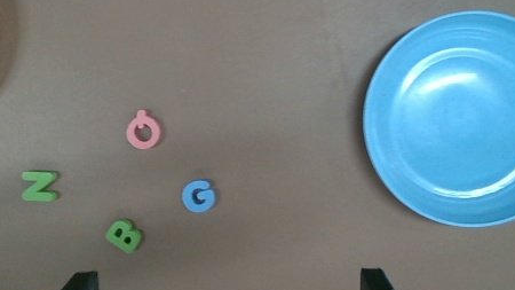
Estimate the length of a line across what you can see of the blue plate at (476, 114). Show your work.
Real span: about 19.7 cm
Edge pixels: (474, 12), (474, 226)
Span in pixels = 226 - 12 = 214 px
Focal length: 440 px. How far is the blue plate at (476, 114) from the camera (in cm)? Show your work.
Distance from the camera = focal length * real span / span in pixels = 440 * 19.7 / 214 = 40.5 cm
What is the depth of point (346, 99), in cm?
43.3
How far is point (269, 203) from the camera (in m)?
0.44
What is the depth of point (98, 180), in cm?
44.8
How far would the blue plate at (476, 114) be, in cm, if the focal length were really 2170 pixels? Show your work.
Distance from the camera = focal length * real span / span in pixels = 2170 * 19.7 / 214 = 199.8 cm
